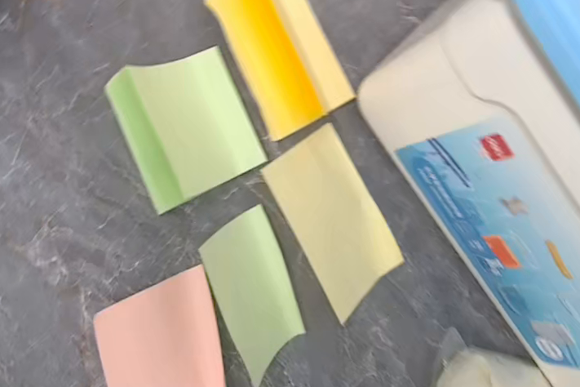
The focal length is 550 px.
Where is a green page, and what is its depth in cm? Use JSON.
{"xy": [243, 261], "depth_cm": 32.7}
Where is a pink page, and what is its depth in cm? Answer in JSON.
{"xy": [157, 333], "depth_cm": 29.6}
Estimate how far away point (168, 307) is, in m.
0.30
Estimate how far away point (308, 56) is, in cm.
37.9
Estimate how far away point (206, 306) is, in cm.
31.1
